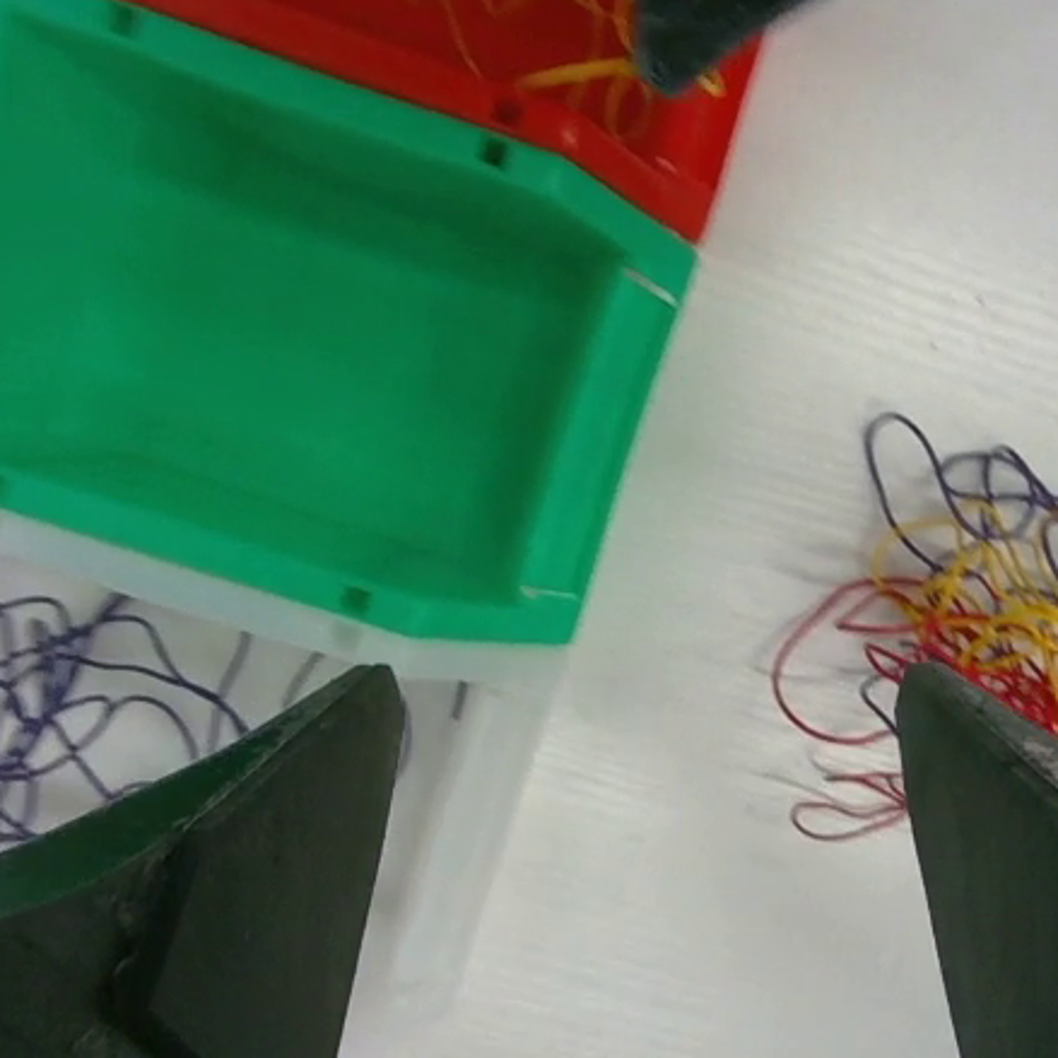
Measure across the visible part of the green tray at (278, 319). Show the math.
True size: about 11.9 cm
Opposite edges: (187, 566), (346, 85)
Apparent size = sqrt((346 - 187)^2 + (566 - 85)^2) = 507 px
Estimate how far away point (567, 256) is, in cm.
30.0
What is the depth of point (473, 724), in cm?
29.3
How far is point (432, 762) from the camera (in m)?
0.334
